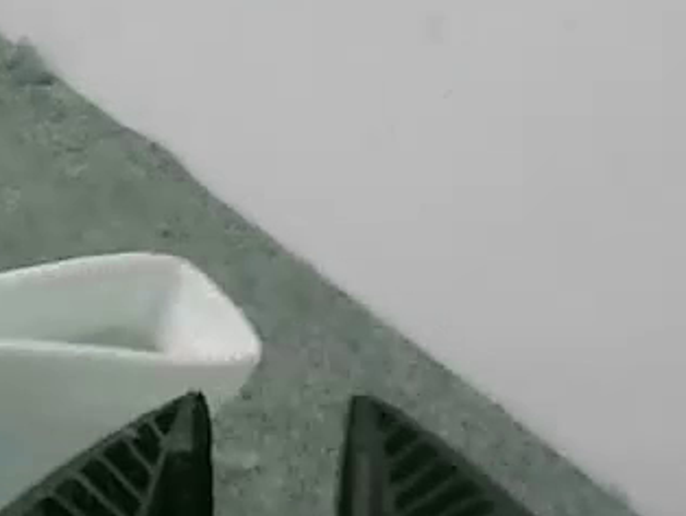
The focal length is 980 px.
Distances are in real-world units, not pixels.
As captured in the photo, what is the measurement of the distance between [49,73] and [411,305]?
0.254 m

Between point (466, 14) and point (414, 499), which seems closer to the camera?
point (414, 499)

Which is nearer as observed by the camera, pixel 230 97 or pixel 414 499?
pixel 414 499

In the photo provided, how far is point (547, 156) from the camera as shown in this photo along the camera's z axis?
0.454m

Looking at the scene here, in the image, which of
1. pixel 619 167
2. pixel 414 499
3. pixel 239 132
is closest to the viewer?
pixel 414 499

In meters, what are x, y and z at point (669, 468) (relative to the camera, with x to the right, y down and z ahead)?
(0.155, 0.100, 0.483)

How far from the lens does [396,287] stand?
519mm

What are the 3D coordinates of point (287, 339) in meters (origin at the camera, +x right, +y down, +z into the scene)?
(-0.027, 0.040, 0.482)

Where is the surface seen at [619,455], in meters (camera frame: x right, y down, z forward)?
(0.135, 0.096, 0.494)

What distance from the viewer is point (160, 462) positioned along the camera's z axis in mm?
117

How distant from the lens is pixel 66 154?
20.54 inches

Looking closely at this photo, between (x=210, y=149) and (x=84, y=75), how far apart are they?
0.094 meters

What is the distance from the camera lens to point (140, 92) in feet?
1.814

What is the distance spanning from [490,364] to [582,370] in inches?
1.84

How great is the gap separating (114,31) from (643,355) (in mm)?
328

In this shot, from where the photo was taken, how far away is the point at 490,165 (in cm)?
46.8

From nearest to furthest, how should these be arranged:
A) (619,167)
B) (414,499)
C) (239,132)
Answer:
(414,499)
(619,167)
(239,132)

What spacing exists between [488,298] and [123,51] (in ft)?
0.805

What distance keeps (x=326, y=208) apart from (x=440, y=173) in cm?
7.0

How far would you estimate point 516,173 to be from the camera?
46.4 cm

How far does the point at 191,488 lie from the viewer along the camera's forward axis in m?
0.121

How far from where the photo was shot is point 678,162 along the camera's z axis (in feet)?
1.401

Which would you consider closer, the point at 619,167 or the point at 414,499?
the point at 414,499
